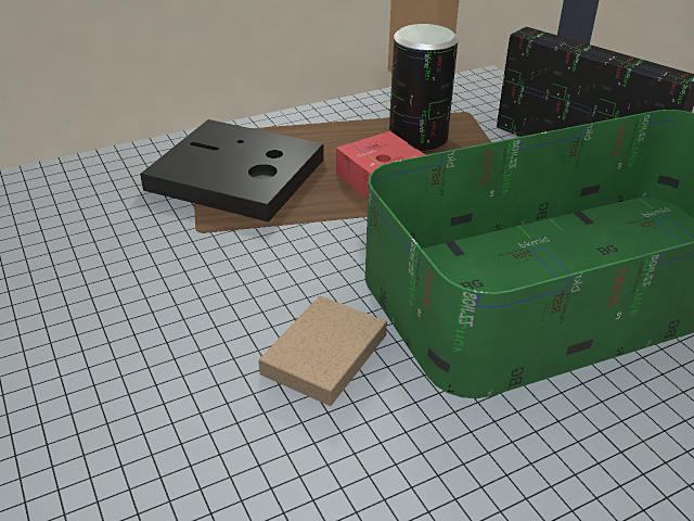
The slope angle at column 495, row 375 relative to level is 90 deg.
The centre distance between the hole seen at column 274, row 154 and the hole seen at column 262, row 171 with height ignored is 3.6cm.
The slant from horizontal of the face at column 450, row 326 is 90 deg.
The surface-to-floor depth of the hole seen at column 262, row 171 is 0.7cm.
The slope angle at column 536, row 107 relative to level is 90 deg.
